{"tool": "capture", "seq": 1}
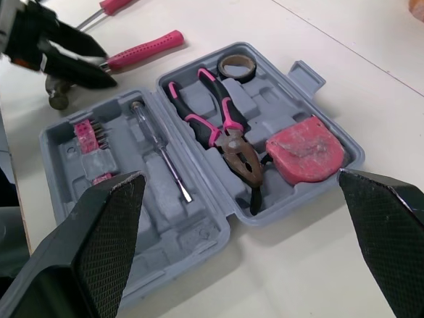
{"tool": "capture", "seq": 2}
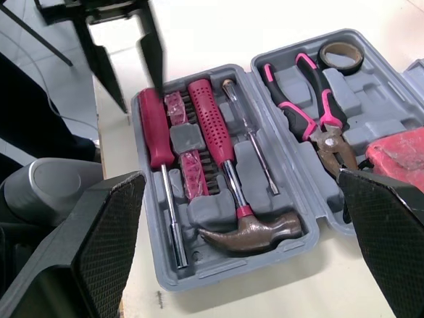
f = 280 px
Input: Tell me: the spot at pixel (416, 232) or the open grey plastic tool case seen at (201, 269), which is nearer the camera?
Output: That's the spot at pixel (416, 232).
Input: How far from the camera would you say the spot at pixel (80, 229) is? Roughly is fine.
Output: It's roughly 0.06 m from the lens.
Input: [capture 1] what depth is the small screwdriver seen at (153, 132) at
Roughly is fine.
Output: Its depth is about 0.28 m.
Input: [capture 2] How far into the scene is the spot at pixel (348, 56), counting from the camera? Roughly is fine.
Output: Roughly 0.29 m from the viewpoint.
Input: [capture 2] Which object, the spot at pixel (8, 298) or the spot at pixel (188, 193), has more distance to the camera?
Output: The spot at pixel (188, 193) is deeper.
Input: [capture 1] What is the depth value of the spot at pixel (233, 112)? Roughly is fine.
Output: Depth: 0.28 m.
